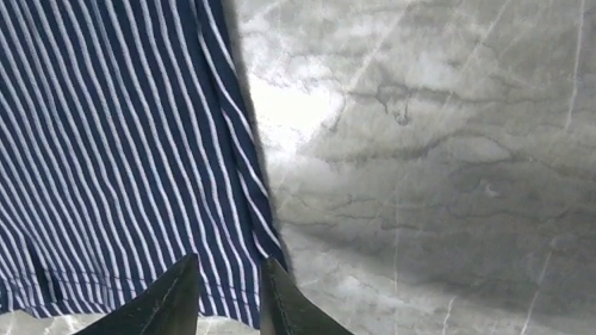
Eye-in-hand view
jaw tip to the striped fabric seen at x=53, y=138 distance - 3.9 inches
